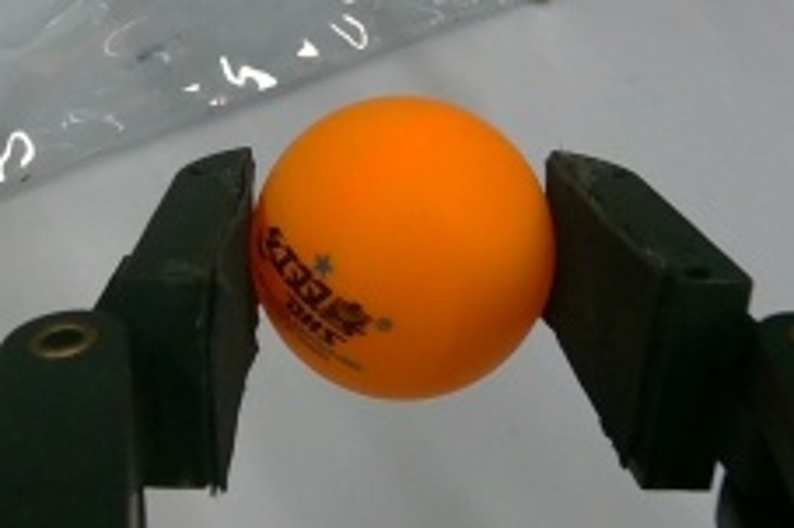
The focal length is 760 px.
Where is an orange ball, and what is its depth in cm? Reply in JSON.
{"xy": [403, 250], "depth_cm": 7.3}
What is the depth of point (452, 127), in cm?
8.1
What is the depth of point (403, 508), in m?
0.204
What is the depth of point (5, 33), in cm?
27.3
